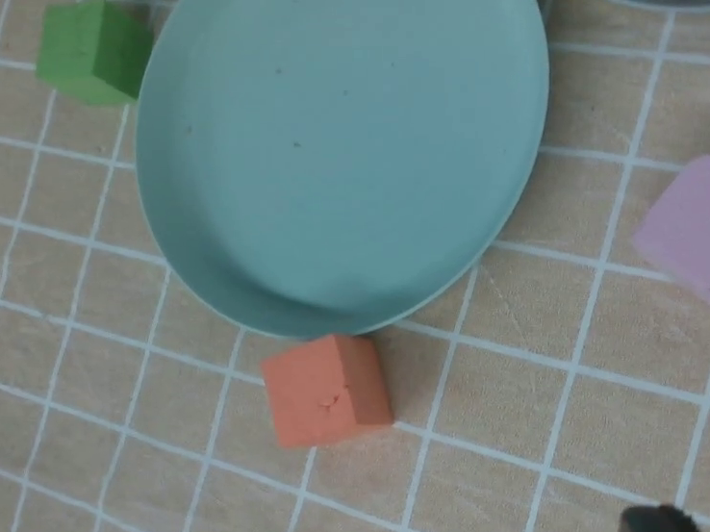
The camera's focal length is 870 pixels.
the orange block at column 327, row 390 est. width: 4.7 cm
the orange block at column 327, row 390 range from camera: 32.7 cm
